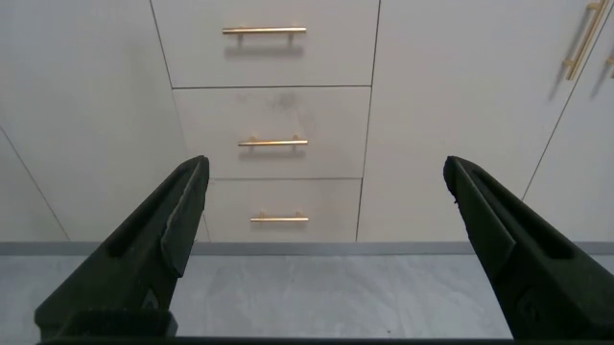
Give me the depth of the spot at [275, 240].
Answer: Close to 91.8 cm.
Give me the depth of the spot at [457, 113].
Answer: Close to 68.1 cm.
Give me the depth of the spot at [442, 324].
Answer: Close to 82.1 cm.
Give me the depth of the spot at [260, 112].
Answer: Close to 67.8 cm.
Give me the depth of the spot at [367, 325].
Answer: Close to 82.4 cm.
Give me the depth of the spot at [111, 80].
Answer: Close to 63.8 cm.
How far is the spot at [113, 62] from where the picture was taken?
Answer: The camera is 61.6 cm from the spot at [113, 62].
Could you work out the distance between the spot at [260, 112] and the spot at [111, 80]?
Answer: approx 30.8 cm
